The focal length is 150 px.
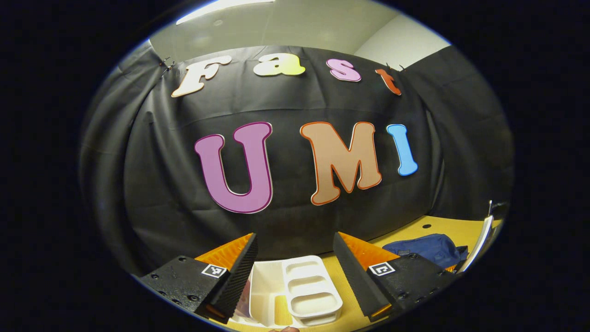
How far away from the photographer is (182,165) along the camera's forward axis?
439mm

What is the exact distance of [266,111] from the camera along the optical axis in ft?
1.568

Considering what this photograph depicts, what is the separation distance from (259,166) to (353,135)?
1.181 ft

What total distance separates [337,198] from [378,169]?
22.5 cm

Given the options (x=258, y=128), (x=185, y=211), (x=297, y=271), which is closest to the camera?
(x=297, y=271)

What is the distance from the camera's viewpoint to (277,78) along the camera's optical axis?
50.5 cm

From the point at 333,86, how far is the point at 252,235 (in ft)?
2.146

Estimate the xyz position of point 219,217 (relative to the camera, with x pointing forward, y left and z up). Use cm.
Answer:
(46.7, 27.6, -20.0)

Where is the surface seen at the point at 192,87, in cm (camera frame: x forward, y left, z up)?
(43.5, 44.3, 40.3)

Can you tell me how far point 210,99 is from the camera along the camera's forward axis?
0.449 m

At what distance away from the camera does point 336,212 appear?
0.509 m

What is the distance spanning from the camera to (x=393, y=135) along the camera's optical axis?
54.8 cm

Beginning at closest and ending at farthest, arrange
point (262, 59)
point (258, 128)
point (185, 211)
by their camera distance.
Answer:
point (258, 128) < point (185, 211) < point (262, 59)

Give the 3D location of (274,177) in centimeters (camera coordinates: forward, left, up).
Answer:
(47.4, 6.3, -3.1)

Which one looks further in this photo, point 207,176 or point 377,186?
point 377,186

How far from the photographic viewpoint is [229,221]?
1.543 feet

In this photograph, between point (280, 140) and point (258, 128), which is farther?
point (280, 140)

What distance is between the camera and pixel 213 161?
17.64 inches

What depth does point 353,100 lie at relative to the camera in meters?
0.529

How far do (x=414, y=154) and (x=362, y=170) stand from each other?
14.49 inches

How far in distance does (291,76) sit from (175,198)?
740 mm

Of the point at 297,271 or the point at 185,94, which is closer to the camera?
the point at 297,271

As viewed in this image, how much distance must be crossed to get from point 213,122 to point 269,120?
0.208 m
